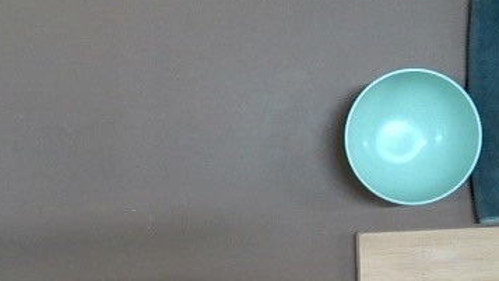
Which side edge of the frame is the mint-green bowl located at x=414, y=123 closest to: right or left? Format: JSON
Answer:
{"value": "right"}
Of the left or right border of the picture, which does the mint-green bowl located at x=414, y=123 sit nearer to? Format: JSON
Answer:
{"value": "right"}
